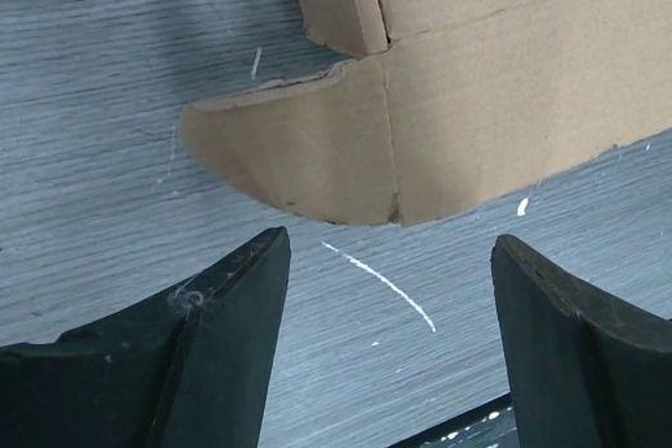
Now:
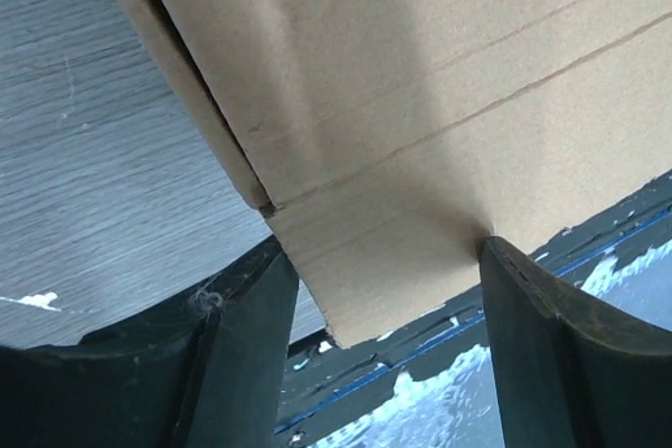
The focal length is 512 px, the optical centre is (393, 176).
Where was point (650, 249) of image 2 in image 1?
out of view
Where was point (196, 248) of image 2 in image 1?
hidden
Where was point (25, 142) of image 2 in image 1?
[120, 202]
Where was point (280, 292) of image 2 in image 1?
on the gripper
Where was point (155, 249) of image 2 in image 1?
hidden
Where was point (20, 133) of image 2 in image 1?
[117, 193]
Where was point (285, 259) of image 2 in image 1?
on the gripper
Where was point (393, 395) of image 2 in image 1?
out of view
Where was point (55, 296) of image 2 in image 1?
hidden
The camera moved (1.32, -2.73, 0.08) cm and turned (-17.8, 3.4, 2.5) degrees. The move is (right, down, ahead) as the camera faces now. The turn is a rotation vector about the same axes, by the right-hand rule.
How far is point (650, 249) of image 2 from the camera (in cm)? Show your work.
In image 1: out of view, so can't triangulate
Depth: about 44.0 cm
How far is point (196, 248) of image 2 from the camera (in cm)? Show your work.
In image 1: hidden, so can't triangulate
Depth: about 21.1 cm
